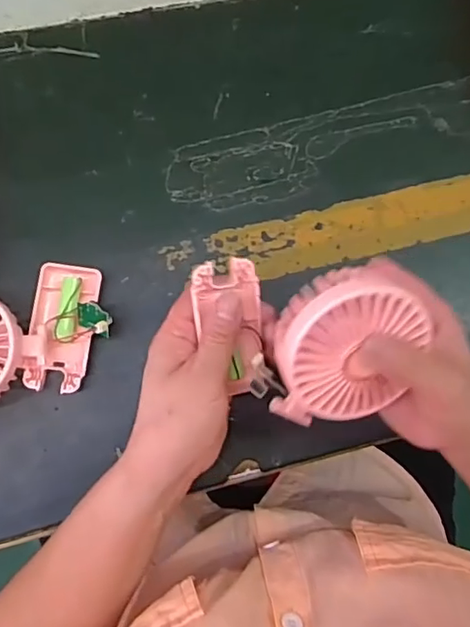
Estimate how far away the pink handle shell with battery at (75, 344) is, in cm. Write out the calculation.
Endpoints: (60, 263), (39, 391)
Real size ~ 9.7 cm
Size in the image = sqrt((60 - 39)**2 + (391 - 263)**2) = 130 px
Focal length ~ 540 px
Depth = focal length * real size / size in the image = 540 * 9.7 / 130 = 40.3 cm
